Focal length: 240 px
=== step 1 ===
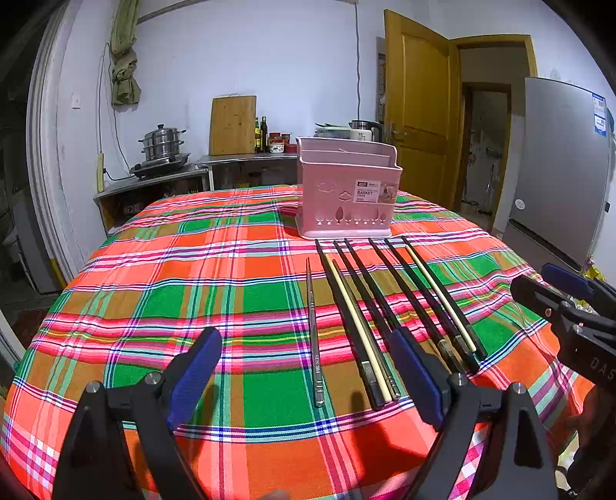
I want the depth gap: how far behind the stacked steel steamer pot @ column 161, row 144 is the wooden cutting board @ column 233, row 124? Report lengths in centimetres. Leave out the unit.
29.2
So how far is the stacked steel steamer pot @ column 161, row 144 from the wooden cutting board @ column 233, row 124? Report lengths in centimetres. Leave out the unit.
51.6
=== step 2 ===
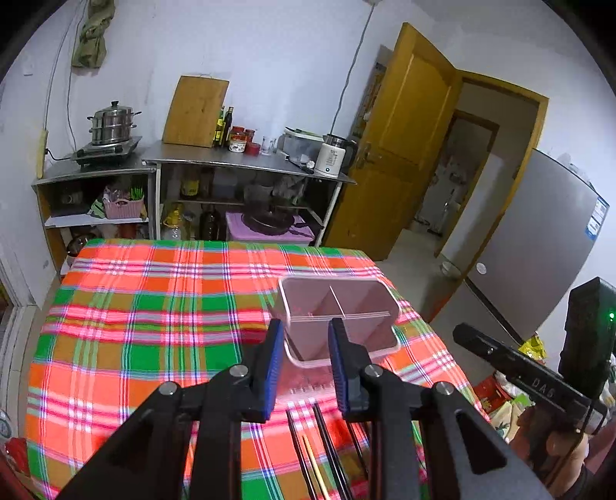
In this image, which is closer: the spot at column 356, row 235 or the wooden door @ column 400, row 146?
wooden door @ column 400, row 146
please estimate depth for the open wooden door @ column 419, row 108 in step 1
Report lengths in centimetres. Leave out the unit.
129.3
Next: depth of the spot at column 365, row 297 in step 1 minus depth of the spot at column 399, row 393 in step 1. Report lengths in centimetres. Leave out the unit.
8.7
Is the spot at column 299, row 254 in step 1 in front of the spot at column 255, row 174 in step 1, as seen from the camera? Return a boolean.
True
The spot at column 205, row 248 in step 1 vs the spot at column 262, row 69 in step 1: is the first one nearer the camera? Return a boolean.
True
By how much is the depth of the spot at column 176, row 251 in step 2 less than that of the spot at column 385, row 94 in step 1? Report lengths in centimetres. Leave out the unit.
80.4
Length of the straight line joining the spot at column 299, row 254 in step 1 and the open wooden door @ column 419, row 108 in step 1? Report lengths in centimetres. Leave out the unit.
172.6
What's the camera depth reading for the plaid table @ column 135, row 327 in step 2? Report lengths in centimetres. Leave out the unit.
26.9
